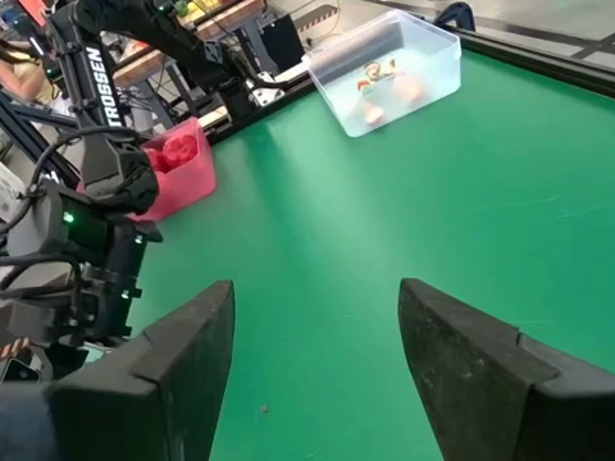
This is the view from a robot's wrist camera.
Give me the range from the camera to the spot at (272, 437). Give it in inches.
Maybe 13.1 inches.
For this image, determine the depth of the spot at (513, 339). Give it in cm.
Roughly 7.5 centimetres from the viewpoint.
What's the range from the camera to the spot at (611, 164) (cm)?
Close to 40.3 centimetres.
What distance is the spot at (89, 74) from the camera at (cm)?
Its depth is about 42.6 centimetres.
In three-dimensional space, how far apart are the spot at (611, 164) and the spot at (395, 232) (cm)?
approx 20.4 centimetres
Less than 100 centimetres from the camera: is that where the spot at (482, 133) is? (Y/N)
Y
